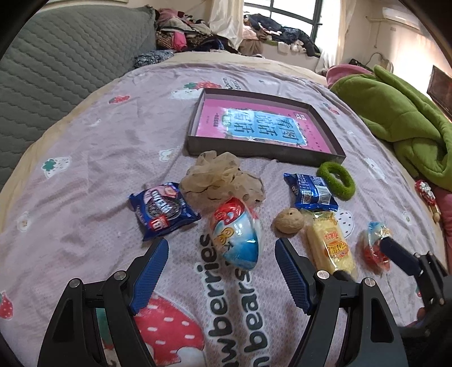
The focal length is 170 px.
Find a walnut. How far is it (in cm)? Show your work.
Location: (289, 220)
Opposite edges: (279, 232), (299, 211)
Span in pixels = √((299 − 279)² + (232 − 211)²) = 29 px
Physical span ≈ 3.3 cm
Depth = focal length × physical span / span in pixels = 170 × 3.3 / 29 = 19.3 cm
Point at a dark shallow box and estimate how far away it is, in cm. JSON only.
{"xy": [264, 127], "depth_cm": 33.9}
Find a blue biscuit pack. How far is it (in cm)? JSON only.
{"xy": [309, 190], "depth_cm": 20.8}
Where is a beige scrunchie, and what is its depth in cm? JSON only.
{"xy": [220, 178], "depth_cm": 17.4}
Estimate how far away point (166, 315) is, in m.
0.126
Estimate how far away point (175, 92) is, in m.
0.428
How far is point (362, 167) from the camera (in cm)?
30.0
